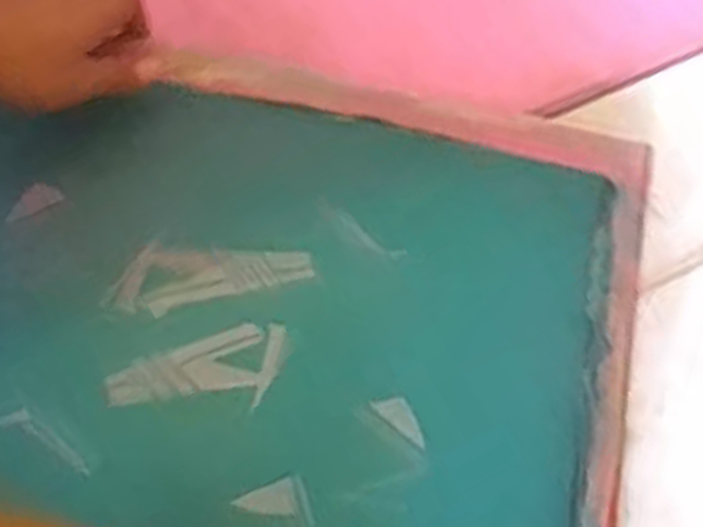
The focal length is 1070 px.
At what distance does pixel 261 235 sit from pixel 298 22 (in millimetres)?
176

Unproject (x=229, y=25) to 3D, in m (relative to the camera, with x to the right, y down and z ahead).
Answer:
(-0.083, -0.162, 0.713)

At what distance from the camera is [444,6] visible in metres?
0.741

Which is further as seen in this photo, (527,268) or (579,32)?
(579,32)

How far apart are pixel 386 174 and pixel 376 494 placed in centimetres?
18.8

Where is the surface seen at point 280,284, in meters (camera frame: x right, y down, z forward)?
(-0.042, 0.012, 0.624)

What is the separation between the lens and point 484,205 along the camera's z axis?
659 mm

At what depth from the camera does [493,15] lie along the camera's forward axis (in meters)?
0.744

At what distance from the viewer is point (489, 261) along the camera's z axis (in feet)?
2.128

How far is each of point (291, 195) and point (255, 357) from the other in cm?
9.9

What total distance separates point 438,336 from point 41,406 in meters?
0.231

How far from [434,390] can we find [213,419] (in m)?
0.126

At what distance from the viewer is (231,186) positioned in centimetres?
62.8

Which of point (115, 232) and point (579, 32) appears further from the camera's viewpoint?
point (579, 32)

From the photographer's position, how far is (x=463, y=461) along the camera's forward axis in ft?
2.000

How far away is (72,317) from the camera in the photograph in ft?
1.980

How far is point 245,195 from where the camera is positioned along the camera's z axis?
0.629 metres

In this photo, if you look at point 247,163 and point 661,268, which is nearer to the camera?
point 247,163

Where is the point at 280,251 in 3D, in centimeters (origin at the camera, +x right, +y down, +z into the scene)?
(-4.3, -0.7, 62.8)

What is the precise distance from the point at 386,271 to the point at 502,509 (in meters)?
0.146

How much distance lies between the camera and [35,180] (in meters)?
0.604
